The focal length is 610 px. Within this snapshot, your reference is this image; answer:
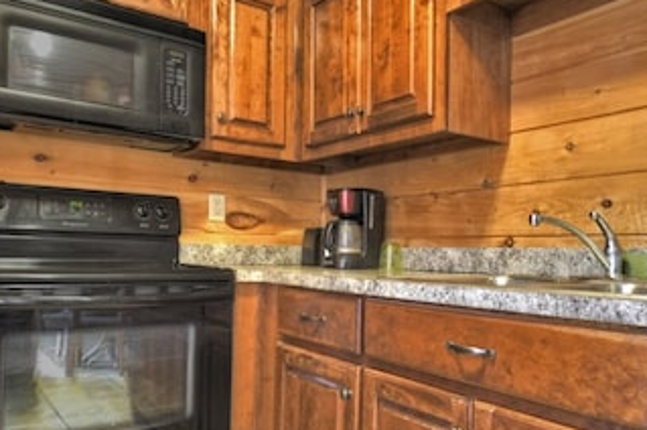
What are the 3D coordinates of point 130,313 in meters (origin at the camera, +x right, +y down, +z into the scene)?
(-0.54, 0.28, 1.81)

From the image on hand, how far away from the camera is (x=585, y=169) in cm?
165

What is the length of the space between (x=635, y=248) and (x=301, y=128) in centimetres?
136

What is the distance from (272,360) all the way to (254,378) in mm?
103

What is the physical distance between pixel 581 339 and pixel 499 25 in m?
1.21

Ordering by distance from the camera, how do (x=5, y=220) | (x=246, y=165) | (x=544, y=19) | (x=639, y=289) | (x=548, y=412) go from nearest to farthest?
(x=548, y=412), (x=639, y=289), (x=544, y=19), (x=5, y=220), (x=246, y=165)

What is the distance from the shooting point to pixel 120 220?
2.28 meters

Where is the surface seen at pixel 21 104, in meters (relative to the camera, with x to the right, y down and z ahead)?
(-0.87, -0.32, 1.93)

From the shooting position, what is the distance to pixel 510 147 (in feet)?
6.20

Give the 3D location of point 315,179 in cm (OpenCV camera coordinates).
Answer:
(-2, -16, 276)

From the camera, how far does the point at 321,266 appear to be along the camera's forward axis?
2443mm

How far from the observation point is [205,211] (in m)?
2.48

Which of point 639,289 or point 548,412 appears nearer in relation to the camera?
point 548,412

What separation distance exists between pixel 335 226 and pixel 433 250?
0.41 metres

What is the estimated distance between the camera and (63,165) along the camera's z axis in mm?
2248

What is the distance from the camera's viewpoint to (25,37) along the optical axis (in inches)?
76.1

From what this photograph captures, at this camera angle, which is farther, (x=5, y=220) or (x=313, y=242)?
(x=313, y=242)

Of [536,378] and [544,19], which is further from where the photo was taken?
[544,19]

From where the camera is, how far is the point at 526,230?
181cm

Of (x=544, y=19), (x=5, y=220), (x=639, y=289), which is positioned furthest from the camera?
(x=5, y=220)

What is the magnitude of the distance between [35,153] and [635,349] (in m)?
2.00

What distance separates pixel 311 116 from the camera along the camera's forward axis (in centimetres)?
236

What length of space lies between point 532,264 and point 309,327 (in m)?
0.69
